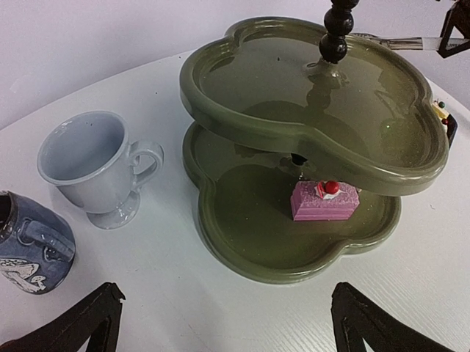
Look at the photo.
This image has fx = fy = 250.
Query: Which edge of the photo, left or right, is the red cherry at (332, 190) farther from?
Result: left
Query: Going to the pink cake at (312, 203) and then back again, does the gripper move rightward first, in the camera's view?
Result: yes
